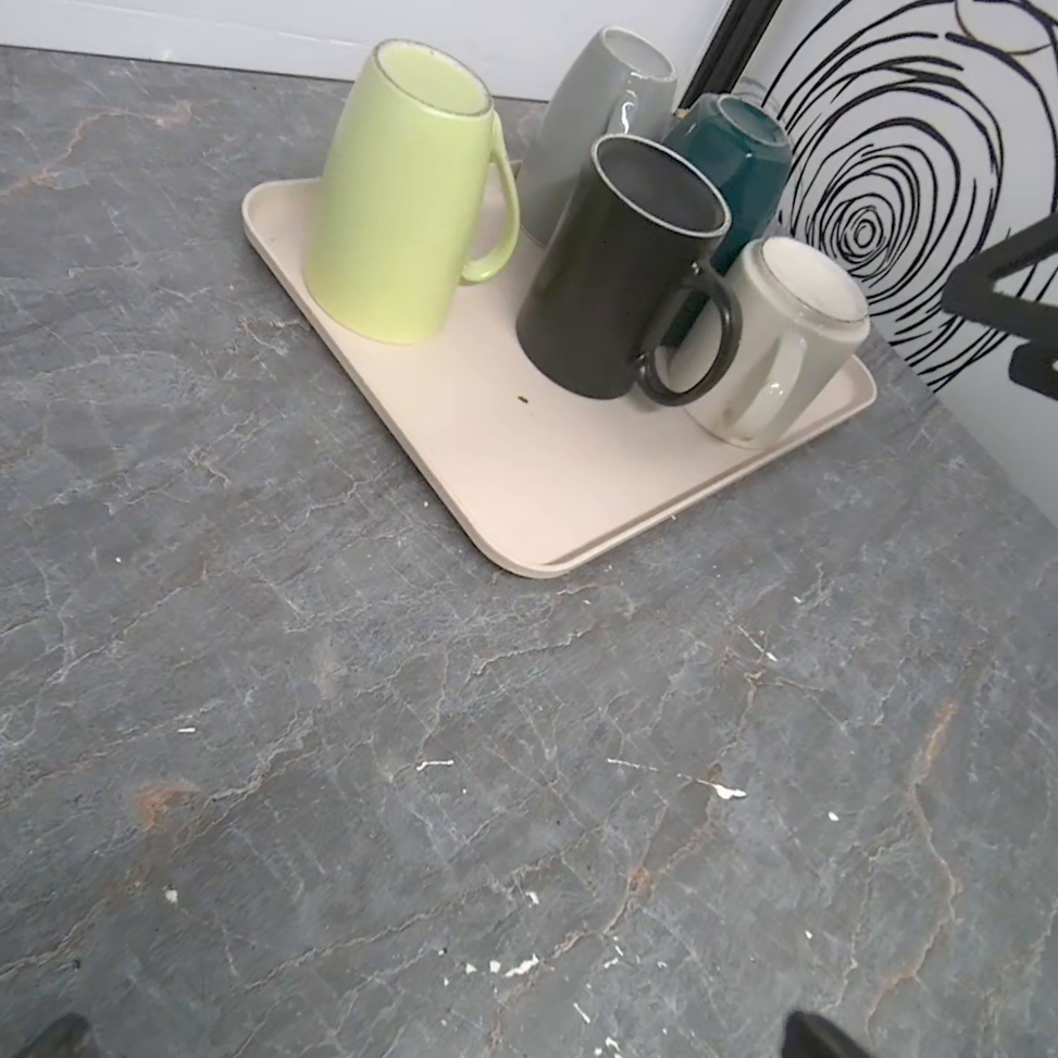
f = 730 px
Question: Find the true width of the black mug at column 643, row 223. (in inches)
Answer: 4.1in.

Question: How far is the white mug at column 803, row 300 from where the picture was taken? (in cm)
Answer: 39.1cm.

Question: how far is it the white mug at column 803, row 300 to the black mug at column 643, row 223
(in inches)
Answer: 4.2in.

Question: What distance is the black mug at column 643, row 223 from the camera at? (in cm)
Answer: 34.9cm.

